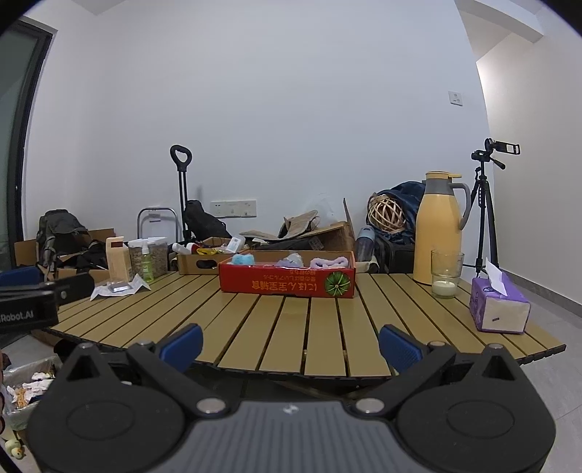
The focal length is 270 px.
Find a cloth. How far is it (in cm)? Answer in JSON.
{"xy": [409, 193], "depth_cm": 114.1}
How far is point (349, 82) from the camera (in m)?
1.20
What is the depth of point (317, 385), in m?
0.32
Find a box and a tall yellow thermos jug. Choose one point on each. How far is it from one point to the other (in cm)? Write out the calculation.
Box: at (259, 278), depth ≈ 62.6 cm
Tall yellow thermos jug: at (439, 222), depth ≈ 62.3 cm
Gap in the image plane ≈ 47.9 cm
Depth gap = 62.6 − 62.3 = 0.3 cm
Straight-line distance = √(gap in the image plane² + depth gap²) = √(47.9² + 0.3²) = 47.9 cm
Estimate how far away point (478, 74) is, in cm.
107.3
